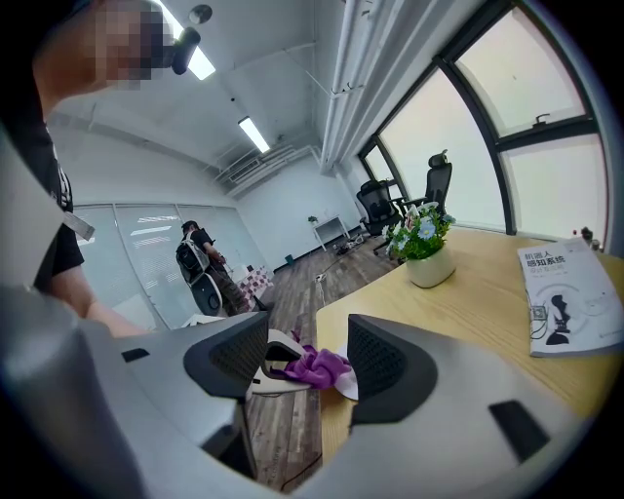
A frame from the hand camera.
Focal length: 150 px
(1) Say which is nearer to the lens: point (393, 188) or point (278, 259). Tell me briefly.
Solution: That would be point (393, 188).
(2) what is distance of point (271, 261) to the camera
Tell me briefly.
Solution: 4.47 m.
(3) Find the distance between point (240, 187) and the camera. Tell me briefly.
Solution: It's 3.74 m away.
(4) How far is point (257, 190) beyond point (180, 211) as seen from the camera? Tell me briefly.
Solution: About 2.07 m.
